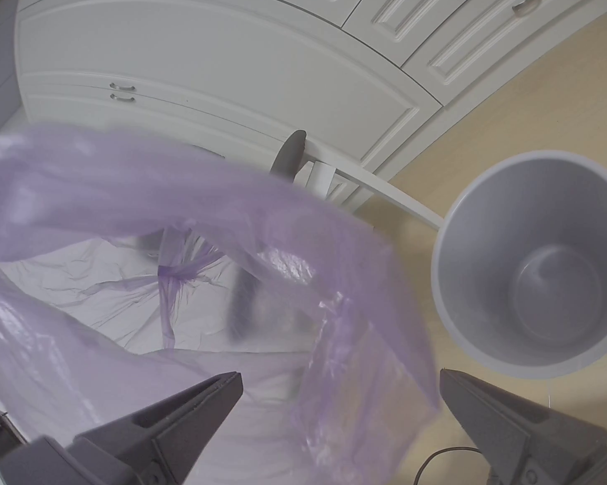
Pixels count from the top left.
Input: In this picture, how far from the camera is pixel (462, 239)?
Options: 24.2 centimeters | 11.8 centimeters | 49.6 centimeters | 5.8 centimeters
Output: 24.2 centimeters
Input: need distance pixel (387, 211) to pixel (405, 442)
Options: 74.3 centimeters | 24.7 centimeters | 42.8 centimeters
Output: 74.3 centimeters
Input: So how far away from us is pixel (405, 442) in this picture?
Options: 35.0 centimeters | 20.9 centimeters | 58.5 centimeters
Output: 35.0 centimeters
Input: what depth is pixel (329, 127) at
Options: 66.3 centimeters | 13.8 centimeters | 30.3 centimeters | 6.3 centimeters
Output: 66.3 centimeters
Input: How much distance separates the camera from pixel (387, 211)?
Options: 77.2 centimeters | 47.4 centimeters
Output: 77.2 centimeters
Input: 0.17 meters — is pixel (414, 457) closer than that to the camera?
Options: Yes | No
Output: No
